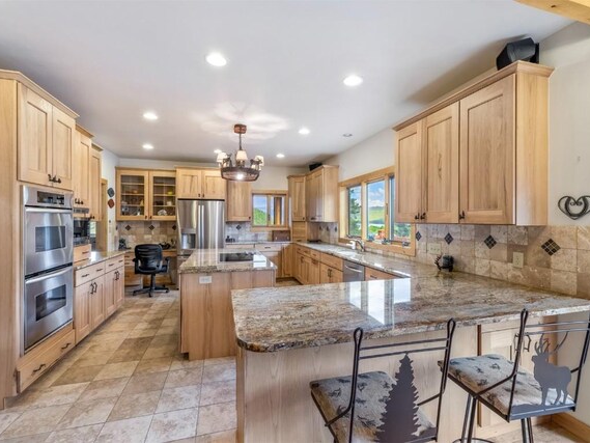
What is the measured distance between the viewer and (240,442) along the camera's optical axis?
4.98 ft

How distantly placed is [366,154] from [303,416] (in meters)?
3.78

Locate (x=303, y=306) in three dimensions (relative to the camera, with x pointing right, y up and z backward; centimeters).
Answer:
(5, -44, -150)

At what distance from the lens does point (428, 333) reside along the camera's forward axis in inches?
59.6

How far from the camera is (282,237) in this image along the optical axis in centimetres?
674

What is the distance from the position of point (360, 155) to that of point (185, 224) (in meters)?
3.50

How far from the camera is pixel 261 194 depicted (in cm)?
664

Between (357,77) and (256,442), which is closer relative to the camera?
(256,442)

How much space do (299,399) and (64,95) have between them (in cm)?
349

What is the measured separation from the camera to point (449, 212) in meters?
2.32

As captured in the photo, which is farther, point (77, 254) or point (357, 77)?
point (77, 254)

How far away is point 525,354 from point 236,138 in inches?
161

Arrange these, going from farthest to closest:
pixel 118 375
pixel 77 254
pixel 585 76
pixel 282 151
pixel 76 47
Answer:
pixel 282 151 → pixel 77 254 → pixel 118 375 → pixel 76 47 → pixel 585 76

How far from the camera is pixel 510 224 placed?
1.83m

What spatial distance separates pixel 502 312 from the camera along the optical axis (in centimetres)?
139

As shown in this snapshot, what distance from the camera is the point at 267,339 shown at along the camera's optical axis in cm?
109

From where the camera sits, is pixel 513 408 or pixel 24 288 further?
pixel 24 288

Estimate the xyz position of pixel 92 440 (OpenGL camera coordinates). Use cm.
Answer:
(-128, -139, -189)

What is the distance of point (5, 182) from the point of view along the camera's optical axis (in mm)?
2133

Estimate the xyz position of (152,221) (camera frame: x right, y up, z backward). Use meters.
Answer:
(-2.90, 0.00, -6.06)

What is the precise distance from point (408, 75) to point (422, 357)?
2.19 m

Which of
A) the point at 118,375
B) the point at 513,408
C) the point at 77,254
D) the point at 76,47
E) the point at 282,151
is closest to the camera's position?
the point at 513,408

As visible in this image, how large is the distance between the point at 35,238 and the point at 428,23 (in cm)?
324
